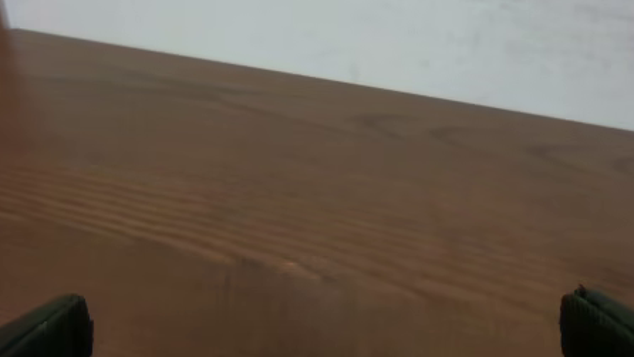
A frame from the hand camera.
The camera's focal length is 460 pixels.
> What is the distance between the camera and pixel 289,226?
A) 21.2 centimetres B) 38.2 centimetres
B
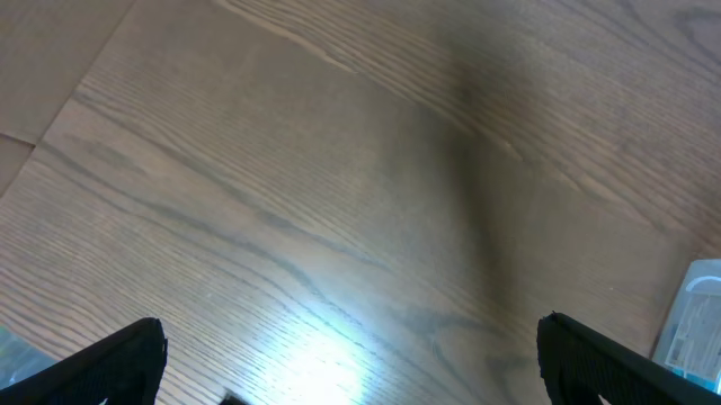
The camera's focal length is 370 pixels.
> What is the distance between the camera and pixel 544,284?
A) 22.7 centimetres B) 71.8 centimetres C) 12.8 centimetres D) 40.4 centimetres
D
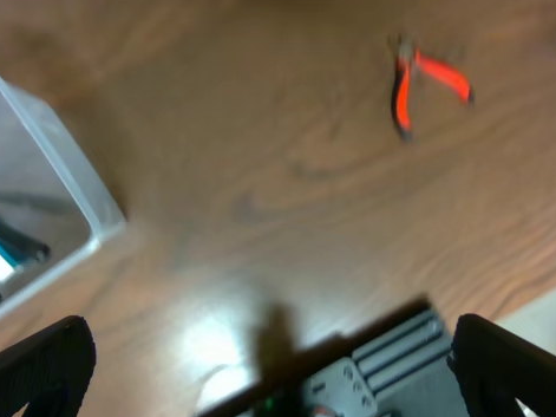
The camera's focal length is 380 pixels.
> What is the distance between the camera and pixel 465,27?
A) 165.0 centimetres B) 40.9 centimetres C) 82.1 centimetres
B
